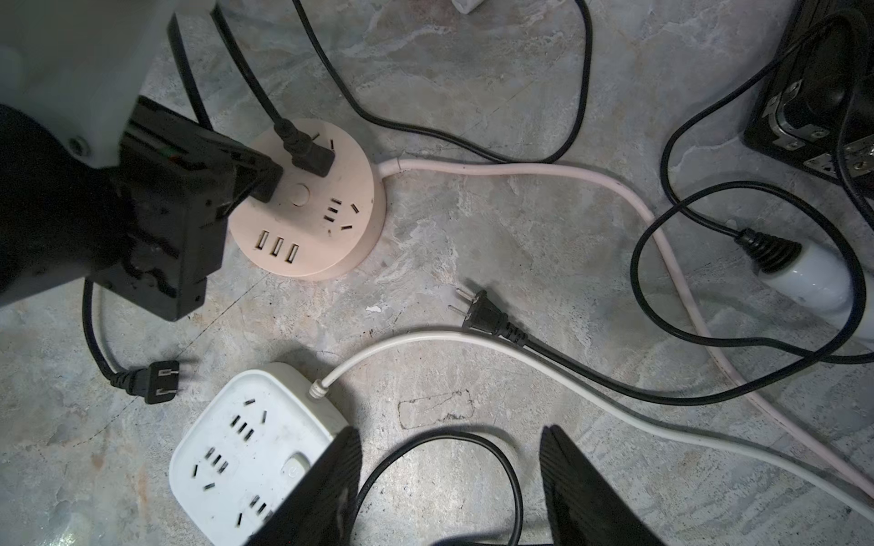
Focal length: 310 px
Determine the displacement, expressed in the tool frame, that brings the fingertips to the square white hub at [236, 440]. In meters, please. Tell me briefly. Move 0.137 m left, 0.095 m down and 0.070 m forward.
